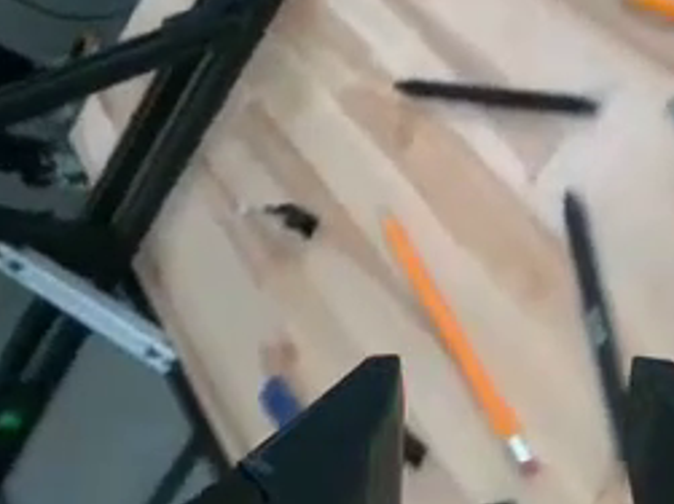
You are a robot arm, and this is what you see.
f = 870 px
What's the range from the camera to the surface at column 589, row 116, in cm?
43.7 centimetres.
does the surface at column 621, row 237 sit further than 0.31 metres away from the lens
Yes.
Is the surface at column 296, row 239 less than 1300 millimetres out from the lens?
Yes.
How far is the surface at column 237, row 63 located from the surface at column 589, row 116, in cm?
31.6 centimetres.
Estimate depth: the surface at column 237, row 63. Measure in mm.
669 millimetres.
